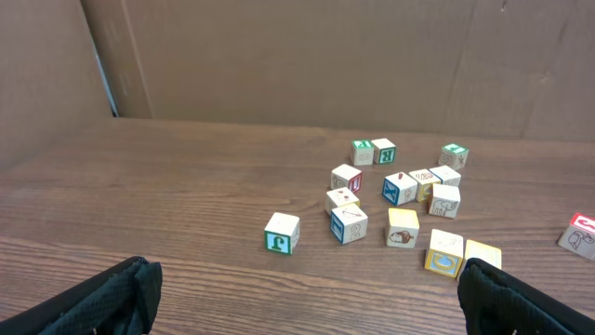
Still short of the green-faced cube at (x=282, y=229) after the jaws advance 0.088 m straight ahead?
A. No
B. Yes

B.

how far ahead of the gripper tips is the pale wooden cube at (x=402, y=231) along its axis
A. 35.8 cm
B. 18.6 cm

B.

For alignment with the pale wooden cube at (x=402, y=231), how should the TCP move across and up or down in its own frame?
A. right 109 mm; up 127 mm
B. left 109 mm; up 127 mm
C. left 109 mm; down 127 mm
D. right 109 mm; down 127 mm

D.

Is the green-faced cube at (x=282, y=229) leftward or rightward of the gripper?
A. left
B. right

A.

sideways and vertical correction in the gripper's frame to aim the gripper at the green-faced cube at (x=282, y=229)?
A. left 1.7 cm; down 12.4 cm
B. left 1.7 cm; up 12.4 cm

A.

